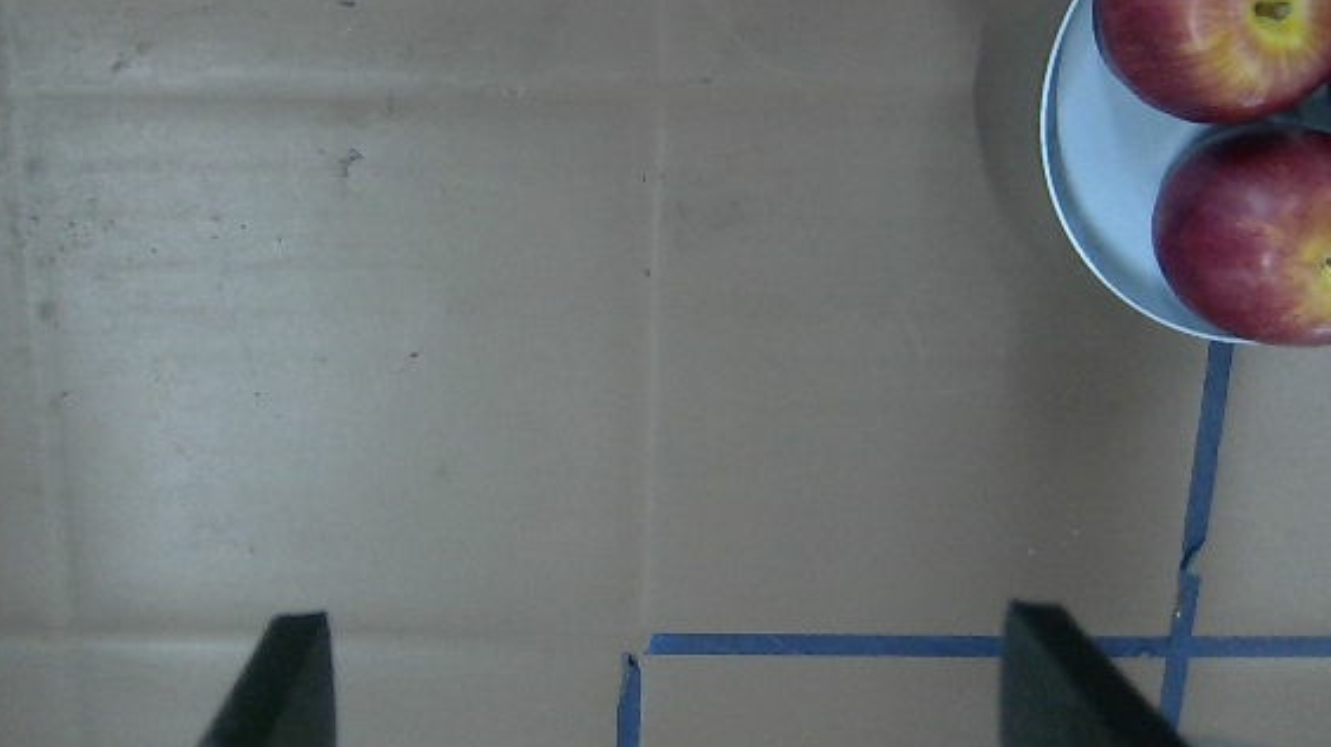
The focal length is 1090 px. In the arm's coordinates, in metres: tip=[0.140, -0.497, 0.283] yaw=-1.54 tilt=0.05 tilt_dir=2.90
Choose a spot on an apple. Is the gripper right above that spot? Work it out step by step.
Apple: at (1213, 1)
Going straight down, the gripper lands at: (621, 287)
Offset right in the image ≈ 0.187 m
Offset up in the image ≈ 0.104 m
Image right, in the arm's axes = (cos(yaw), sin(yaw)) = (cos(-1.54), sin(-1.54)) = (0.031, -1.000)
Image up, in the arm's axes = (-sin(yaw), cos(yaw)) = (1.000, 0.031)
Move = offset right · image right + offset up · image up = 0.187 · (0.031, -1.000) + 0.104 · (1.000, 0.031) = (0.110, -0.184) m
Target = tip + move = (0.140, -0.497) + (0.110, -0.184) = (0.250, -0.681) m
Length of the move = √(0.110² + (-0.184)²) = 0.214 m
Lined up (within 0.02 m)? 0.214 ≥ 0.02, so no
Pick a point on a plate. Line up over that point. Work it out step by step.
Plate: at (1107, 145)
Going straight down, the gripper lands at: (621, 287)
Offset right in the image ≈ 0.185 m
Offset up in the image ≈ 0.055 m
Image right, in the arm's axes = (cos(yaw), sin(yaw)) = (cos(-1.54), sin(-1.54)) = (0.031, -1.000)
Image up, in the arm's axes = (-sin(yaw), cos(yaw)) = (1.000, 0.031)
Move = offset right · image right + offset up · image up = 0.185 · (0.031, -1.000) + 0.055 · (1.000, 0.031) = (0.061, -0.183) m
Target = tip + move = (0.140, -0.497) + (0.061, -0.183) = (0.201, -0.680) m
Length of the move = √(0.061² + (-0.183)²) = 0.193 m
Already lined up (within 0.02 m)? 0.193 ≥ 0.02, so no
